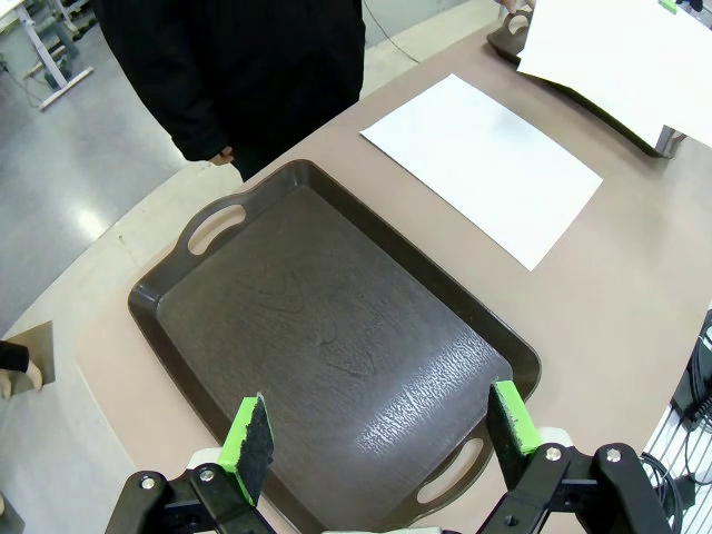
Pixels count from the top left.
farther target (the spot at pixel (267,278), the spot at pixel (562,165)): The spot at pixel (562,165)
